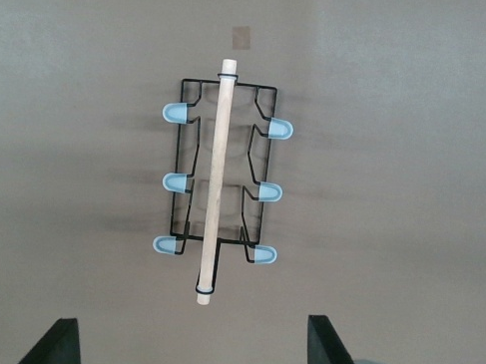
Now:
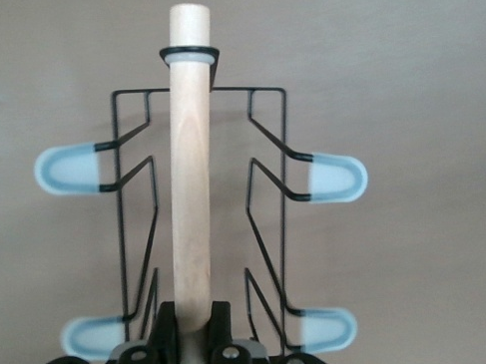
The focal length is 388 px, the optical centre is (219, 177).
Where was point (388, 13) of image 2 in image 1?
out of view
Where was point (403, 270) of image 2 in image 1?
[478, 265]
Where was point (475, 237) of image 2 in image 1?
out of view
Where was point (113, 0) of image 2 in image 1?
[359, 6]
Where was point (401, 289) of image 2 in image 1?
[471, 278]
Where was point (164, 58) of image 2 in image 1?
moved
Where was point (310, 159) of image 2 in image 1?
moved
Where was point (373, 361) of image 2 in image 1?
[431, 321]
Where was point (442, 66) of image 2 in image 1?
out of view
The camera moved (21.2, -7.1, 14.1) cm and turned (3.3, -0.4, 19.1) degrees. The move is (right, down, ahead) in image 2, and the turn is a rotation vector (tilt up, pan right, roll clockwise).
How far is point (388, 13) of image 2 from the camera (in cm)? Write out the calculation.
Match in image 1: out of view, so can't triangulate
Estimated depth ≈ 37.8 cm
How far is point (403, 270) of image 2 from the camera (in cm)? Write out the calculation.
Match in image 1: (478, 265)
Lens distortion: small
Without the rotation = (478, 265) rotated by (-3.3, 0.4, -19.1) degrees = (503, 197)
Shift in x = 503 - 403 = 100 px
Pixels from centre = 503 - 219 = 284 px
Depth = (focal length * move right - pixels from centre * move ahead) / shift = (388 * 21.2 - 284 * 14.1) / 100 = (8225.6 - 4004.4) / 100 = 4221.2 / 100 = 42.2 cm
